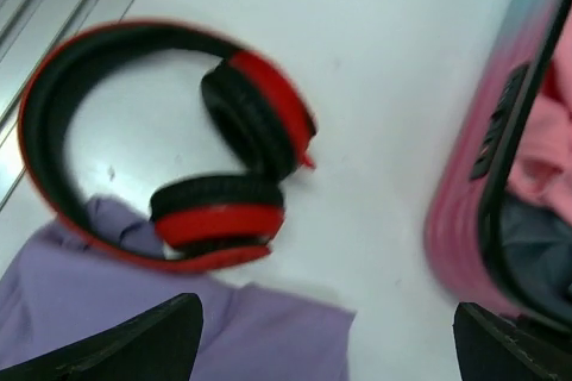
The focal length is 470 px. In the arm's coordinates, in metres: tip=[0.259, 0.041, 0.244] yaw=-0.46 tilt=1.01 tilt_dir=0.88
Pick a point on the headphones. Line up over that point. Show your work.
Headphones: at (221, 219)
Going straight down, the gripper lands at: (241, 299)
Error right in the picture ≈ -0.021 m
Error up in the picture ≈ 0.049 m
Picture right, in the arm's axes = (cos(yaw), sin(yaw)) = (cos(-0.46), sin(-0.46)) = (0.896, -0.444)
Picture up, in the arm's axes = (-sin(yaw), cos(yaw)) = (0.444, 0.896)
Move = error right · picture right + error up · picture up = -0.021 · (0.896, -0.444) + 0.049 · (0.444, 0.896) = (0.003, 0.053) m
New position = tip + move = (0.259, 0.041) + (0.003, 0.053) = (0.262, 0.094) m
Distance to move = √(0.003² + 0.053²) = 0.053 m
Lined up before the move (within 0.02 m)? 0.053 ≥ 0.02, so no
